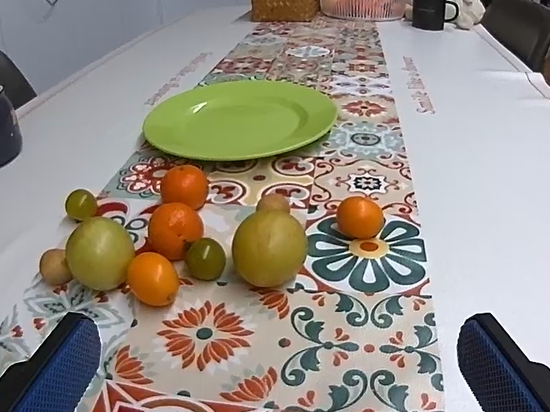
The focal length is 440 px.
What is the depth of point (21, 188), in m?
0.40
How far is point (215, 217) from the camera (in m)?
0.35
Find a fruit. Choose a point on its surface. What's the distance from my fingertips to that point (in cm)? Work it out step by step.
Where the fingertips would meet: at (283, 306), depth ~ 12.9 cm
Fruit: at (268, 248), depth ~ 26.0 cm
Forward = object depth - fingertip depth = 26.0 - 12.9 = 13.1 cm
Right of the fingertips ~ -0.8 cm
Down from the fingertips ~ 0.1 cm
Distance = sqrt(forward**2 + right**2 + down**2) = sqrt(13.1**2 + (-0.8)**2 + 0.1**2) = 13.1 cm
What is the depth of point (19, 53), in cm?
114.3
